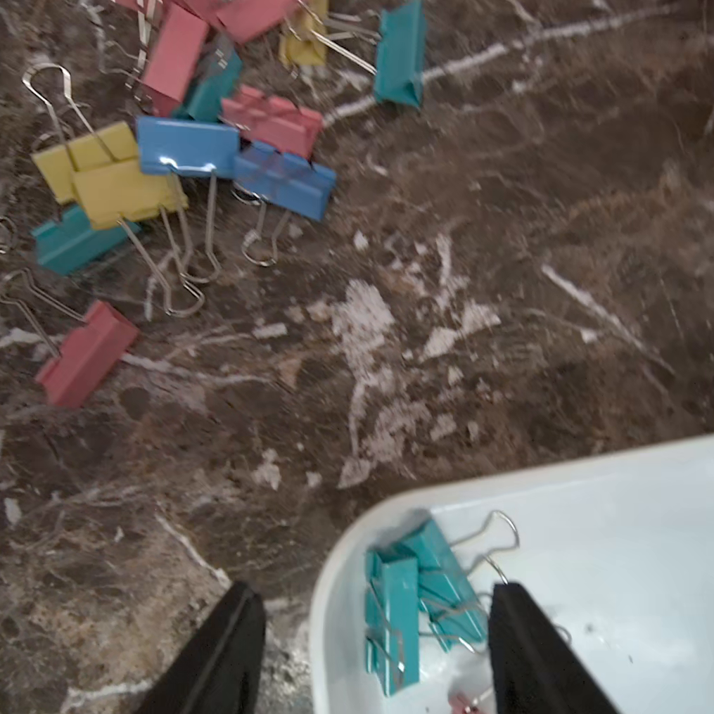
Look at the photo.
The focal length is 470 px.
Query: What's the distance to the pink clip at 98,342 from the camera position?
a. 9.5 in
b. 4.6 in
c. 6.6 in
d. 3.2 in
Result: a
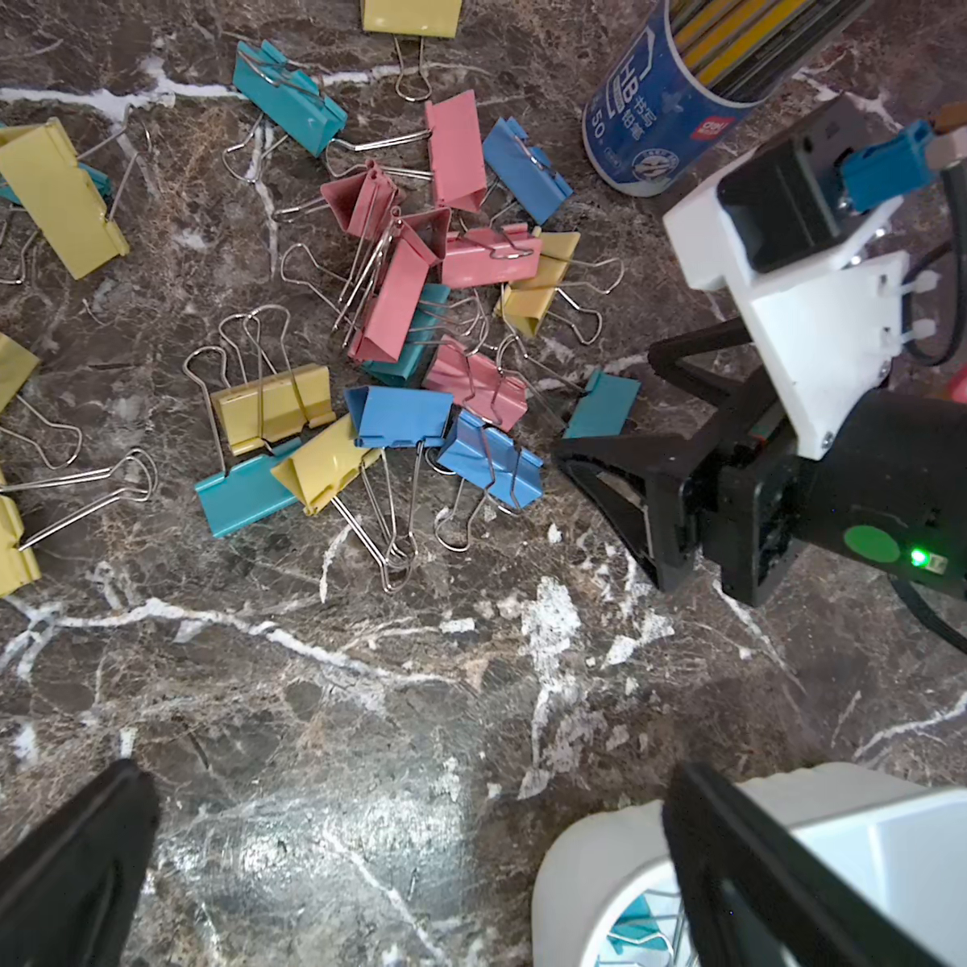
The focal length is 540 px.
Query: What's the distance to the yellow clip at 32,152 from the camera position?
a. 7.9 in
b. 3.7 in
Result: a
